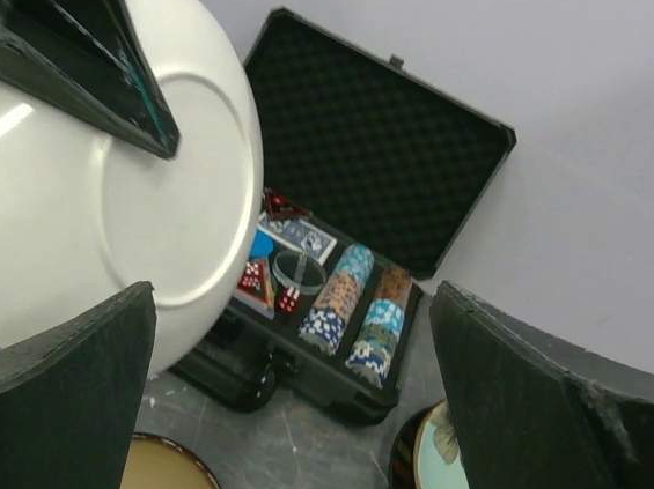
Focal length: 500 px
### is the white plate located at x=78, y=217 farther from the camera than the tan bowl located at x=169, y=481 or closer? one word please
closer

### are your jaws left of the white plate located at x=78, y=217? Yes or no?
no

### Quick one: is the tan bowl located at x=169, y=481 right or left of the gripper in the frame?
left

